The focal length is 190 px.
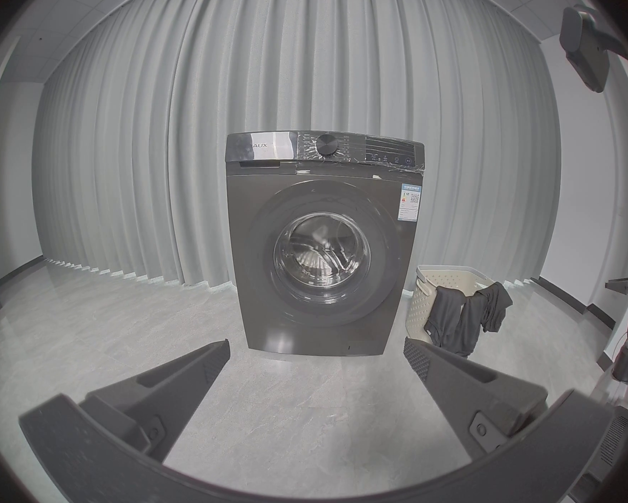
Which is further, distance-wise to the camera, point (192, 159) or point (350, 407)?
point (192, 159)

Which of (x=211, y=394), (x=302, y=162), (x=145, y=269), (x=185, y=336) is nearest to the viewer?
(x=302, y=162)

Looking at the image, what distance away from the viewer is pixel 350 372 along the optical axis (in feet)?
2.184

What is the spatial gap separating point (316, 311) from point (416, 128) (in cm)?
118.5

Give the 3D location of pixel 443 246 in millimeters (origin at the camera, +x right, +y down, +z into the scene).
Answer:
(869, -32, 1102)

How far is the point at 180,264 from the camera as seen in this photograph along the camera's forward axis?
112.0 cm

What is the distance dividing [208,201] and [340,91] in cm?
99.9

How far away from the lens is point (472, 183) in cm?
97.0

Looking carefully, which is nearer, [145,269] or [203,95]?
[203,95]

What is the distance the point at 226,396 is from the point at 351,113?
143.4 cm

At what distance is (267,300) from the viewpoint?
599 mm

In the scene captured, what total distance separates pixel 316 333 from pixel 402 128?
1130 mm

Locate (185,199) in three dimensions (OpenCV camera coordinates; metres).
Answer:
(-0.823, -0.329, 1.017)

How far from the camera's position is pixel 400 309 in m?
1.057

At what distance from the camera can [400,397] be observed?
0.542m

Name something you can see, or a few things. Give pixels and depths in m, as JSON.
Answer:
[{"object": "machine", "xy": [324, 239], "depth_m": 0.566}]

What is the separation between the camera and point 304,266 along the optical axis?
59.8 centimetres

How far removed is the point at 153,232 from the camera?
1082mm
